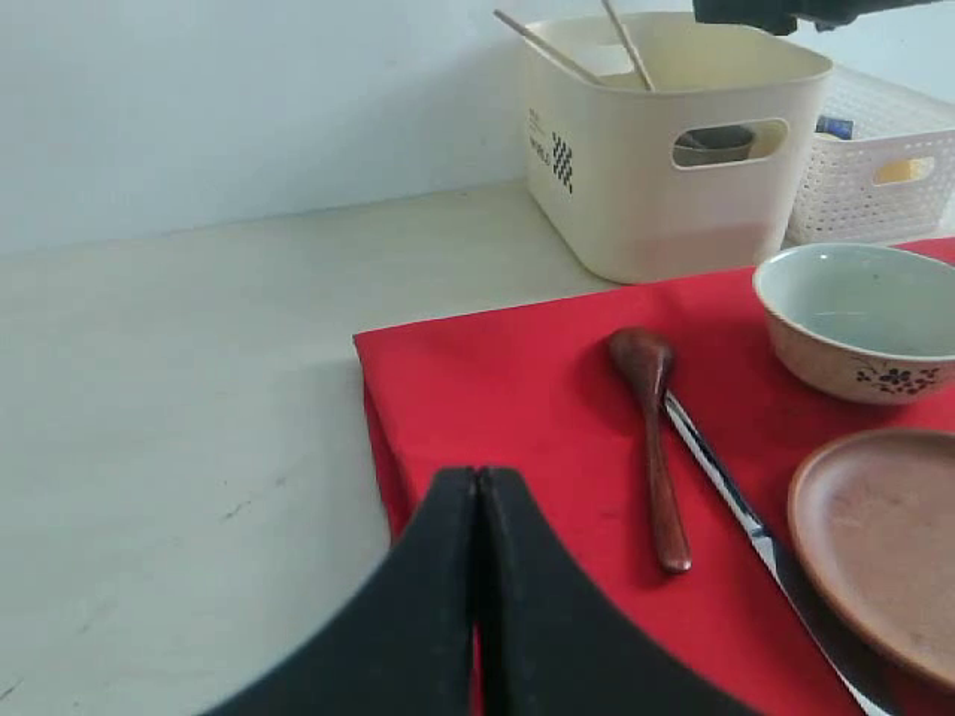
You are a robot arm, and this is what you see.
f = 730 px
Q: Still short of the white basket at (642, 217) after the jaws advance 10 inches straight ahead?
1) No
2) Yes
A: 2) Yes
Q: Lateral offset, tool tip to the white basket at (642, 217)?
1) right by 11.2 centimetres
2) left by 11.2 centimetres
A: 1) right by 11.2 centimetres
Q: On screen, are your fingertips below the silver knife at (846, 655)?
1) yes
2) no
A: 2) no
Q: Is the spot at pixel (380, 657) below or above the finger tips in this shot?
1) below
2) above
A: 1) below
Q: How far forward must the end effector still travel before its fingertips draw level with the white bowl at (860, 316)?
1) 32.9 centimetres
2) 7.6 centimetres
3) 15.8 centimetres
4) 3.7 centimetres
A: 1) 32.9 centimetres
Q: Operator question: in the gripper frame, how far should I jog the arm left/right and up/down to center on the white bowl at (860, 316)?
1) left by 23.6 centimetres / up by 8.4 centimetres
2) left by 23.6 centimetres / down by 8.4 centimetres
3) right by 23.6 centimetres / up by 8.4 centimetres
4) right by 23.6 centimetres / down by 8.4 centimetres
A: 4) right by 23.6 centimetres / down by 8.4 centimetres
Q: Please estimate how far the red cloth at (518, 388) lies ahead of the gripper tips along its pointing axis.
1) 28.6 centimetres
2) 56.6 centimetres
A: 1) 28.6 centimetres
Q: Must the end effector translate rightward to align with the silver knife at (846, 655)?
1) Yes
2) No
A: 1) Yes
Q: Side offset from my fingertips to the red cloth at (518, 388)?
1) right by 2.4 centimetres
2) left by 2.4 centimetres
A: 1) right by 2.4 centimetres
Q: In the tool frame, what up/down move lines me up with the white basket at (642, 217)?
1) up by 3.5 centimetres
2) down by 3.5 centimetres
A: 2) down by 3.5 centimetres
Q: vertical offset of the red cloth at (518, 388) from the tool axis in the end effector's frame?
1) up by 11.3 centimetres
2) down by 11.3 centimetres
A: 2) down by 11.3 centimetres
